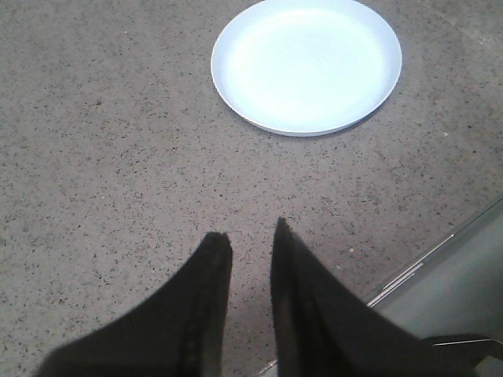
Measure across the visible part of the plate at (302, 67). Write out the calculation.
Actual size ~ 18.2 cm
Edge pixels: (211, 68), (400, 68)
Size in the image = 400 - 211 = 189 px
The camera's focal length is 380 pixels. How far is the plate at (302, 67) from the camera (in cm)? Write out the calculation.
Depth = focal length * actual size / size in the image = 380 * 18.2 / 189 = 36.6 cm
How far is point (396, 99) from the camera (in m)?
0.358
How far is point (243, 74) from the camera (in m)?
0.392
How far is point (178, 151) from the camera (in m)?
0.357
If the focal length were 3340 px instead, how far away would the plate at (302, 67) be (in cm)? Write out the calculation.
Depth = focal length * actual size / size in the image = 3340 * 18.2 / 189 = 321.6 cm
